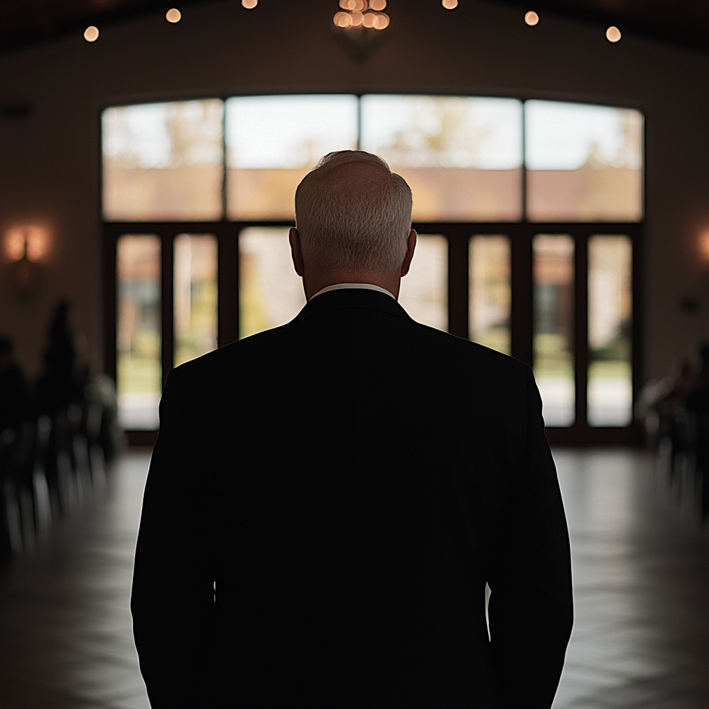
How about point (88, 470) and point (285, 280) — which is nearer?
point (88, 470)

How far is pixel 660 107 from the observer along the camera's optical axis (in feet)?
43.3

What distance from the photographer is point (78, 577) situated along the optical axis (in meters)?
6.14

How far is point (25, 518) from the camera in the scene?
7219mm

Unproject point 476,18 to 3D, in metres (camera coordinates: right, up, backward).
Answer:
(1.55, 4.28, -13.09)

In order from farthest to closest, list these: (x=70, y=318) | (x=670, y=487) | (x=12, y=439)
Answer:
(x=70, y=318) → (x=670, y=487) → (x=12, y=439)

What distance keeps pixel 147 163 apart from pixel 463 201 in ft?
13.7

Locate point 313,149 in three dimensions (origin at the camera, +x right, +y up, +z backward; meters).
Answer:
(-0.53, 2.69, -13.47)

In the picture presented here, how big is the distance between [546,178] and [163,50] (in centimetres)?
521

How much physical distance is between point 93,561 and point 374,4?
7.70m

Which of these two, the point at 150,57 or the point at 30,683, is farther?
the point at 150,57

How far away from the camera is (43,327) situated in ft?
42.9

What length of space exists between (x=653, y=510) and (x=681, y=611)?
314 cm

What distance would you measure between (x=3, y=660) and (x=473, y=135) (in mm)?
10381

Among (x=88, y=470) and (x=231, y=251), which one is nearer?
(x=88, y=470)

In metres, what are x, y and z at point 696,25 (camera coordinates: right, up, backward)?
(4.19, 4.02, -12.59)

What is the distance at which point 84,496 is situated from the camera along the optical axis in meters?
8.88

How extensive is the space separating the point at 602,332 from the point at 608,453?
1.85 meters

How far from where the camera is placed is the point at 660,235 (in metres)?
13.2

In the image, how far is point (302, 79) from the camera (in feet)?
42.7

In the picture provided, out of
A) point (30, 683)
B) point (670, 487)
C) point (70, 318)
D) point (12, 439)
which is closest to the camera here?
point (30, 683)

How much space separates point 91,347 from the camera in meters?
13.2

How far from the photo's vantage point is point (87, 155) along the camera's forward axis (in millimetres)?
13070
